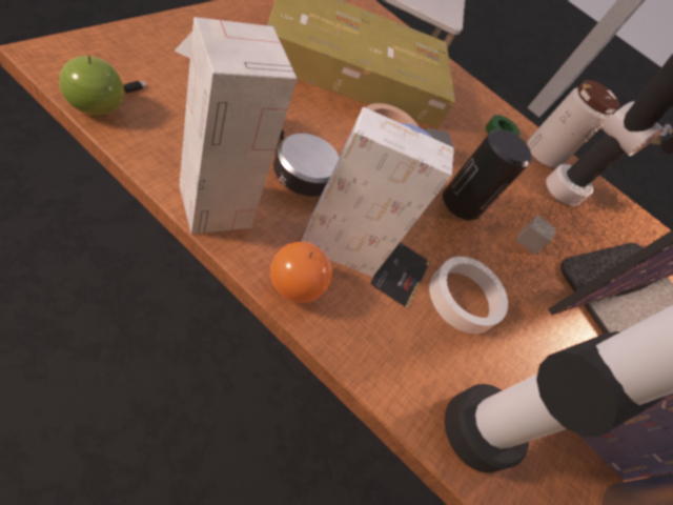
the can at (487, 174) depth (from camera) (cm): 57.8
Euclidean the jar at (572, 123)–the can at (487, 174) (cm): 27.4
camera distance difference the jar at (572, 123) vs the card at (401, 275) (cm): 18.6
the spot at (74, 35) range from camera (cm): 59.1
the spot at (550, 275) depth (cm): 64.7
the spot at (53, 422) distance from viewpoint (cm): 99.5
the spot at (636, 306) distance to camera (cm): 65.8
